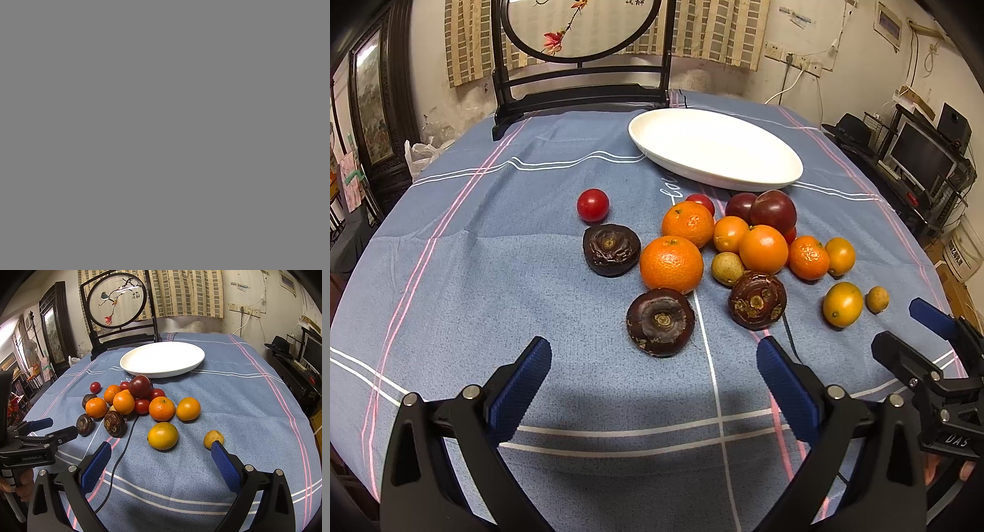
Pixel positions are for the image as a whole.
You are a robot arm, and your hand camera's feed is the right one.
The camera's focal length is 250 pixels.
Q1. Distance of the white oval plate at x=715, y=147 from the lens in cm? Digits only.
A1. 34.8

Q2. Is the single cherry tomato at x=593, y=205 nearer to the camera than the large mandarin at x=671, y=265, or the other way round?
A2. large mandarin

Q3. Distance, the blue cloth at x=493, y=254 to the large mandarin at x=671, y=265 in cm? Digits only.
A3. 16.1

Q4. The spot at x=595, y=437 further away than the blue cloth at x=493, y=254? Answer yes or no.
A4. no

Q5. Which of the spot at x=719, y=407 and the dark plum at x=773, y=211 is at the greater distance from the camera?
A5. dark plum at x=773, y=211

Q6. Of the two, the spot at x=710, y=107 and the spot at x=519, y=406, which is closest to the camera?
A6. spot at x=519, y=406

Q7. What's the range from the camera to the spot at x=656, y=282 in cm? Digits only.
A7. 16.5

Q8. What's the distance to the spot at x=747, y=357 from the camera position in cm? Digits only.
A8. 15.7

